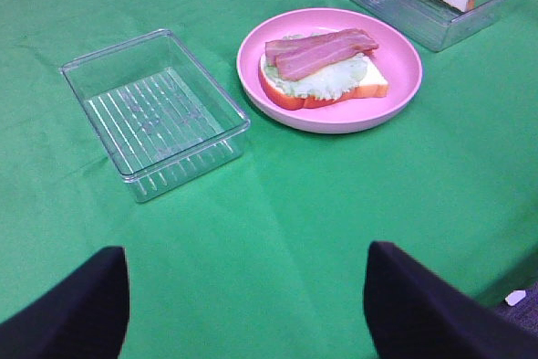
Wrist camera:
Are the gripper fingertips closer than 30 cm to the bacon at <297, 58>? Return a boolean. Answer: false
